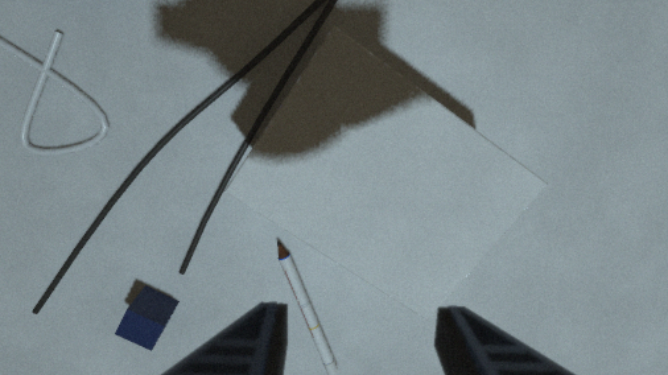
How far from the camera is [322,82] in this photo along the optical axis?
179 mm

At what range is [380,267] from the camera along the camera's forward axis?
20.6 centimetres

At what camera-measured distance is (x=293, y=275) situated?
0.30 metres

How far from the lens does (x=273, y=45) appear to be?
0.834 feet

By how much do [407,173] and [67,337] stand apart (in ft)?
0.97

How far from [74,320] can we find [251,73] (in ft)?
0.76

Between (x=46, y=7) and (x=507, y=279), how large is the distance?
35.8 centimetres

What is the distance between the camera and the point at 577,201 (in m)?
0.29

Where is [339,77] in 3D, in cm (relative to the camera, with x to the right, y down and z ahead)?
(0.2, -4.8, 17.9)

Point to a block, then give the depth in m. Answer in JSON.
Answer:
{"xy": [147, 317], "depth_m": 0.280}

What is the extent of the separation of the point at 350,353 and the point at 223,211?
148 millimetres

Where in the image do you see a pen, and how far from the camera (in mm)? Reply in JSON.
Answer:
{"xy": [306, 309], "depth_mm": 305}

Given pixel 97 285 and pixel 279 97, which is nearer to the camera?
pixel 279 97

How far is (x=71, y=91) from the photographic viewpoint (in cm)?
25.9

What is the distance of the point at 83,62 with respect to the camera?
10.16 inches

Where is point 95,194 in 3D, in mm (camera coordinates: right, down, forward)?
(-166, 5, 284)

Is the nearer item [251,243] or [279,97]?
[279,97]

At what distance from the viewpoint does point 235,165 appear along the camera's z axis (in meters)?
0.28
